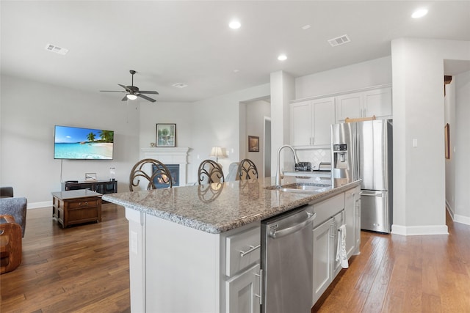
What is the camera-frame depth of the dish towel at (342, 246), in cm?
190.6
